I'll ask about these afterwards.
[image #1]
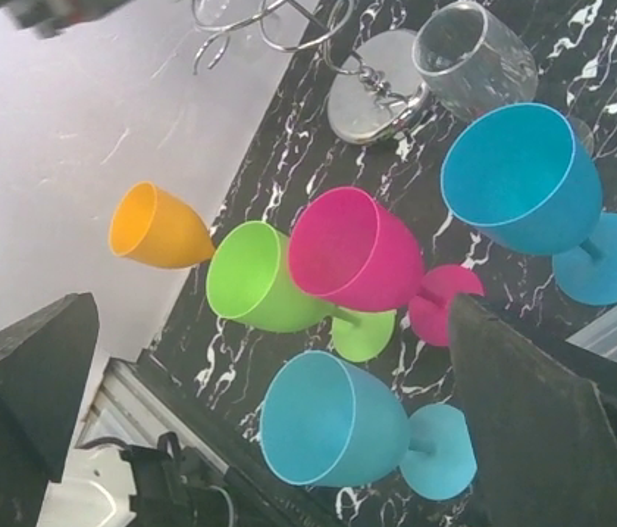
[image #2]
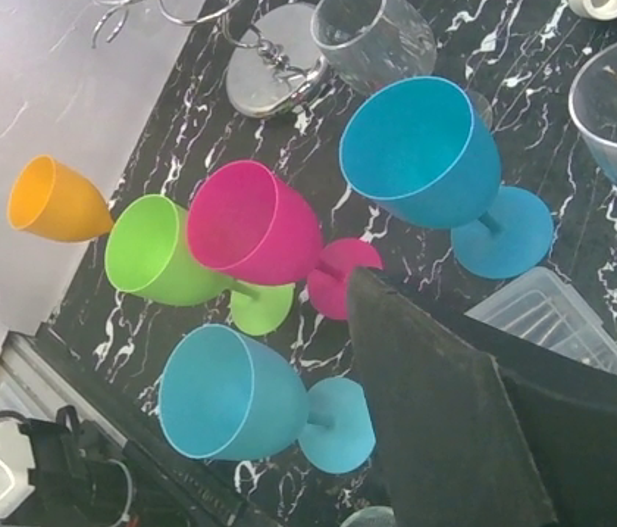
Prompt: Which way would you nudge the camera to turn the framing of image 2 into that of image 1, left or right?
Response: Left

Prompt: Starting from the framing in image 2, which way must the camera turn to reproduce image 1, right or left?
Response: Left

